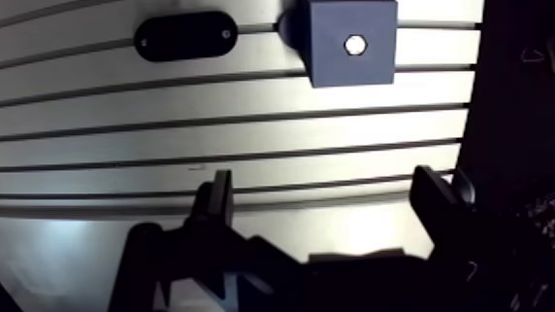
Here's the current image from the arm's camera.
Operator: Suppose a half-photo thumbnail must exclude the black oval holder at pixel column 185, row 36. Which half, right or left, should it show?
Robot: Right
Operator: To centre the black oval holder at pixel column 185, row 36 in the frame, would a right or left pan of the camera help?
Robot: Left
